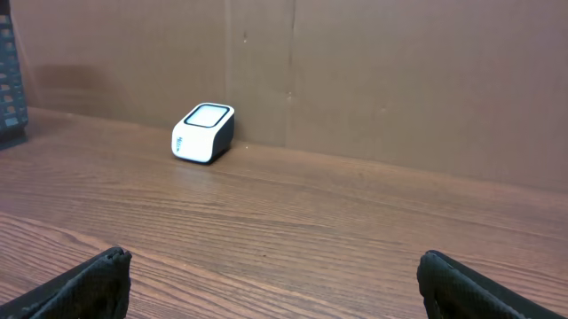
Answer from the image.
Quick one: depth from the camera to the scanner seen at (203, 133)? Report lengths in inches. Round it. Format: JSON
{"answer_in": 21}

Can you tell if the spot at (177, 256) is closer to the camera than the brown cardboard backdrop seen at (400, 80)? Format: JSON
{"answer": true}

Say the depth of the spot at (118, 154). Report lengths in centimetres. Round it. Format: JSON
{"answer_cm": 58}

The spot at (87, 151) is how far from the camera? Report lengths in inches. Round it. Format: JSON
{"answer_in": 23}

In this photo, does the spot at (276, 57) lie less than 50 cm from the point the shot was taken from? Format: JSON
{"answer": false}

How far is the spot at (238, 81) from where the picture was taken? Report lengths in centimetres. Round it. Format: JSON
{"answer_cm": 63}

